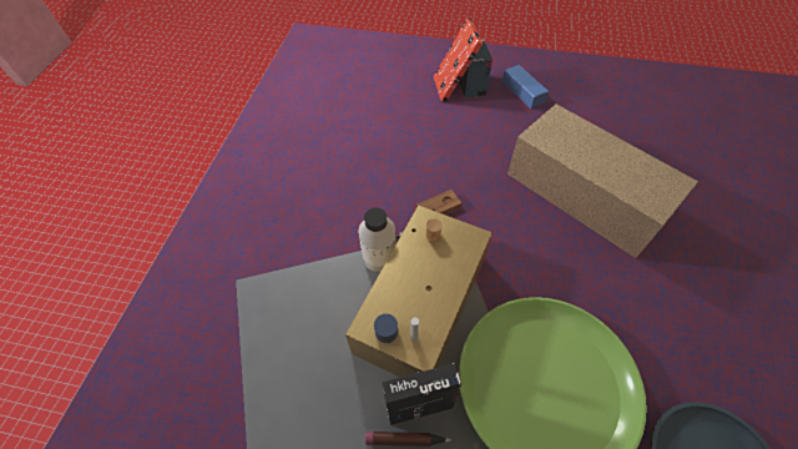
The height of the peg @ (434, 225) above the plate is 1.0 inches.
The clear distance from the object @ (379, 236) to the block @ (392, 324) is 0.3 inches.
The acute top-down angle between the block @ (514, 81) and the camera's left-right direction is 62°.
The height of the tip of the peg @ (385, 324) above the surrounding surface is 0.9 inches.
